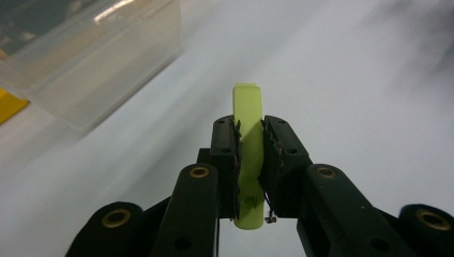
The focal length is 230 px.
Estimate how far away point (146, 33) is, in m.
0.15
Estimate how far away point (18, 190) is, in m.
0.17
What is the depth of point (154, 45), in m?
0.17
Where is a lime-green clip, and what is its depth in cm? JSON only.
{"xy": [247, 133], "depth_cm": 9.4}
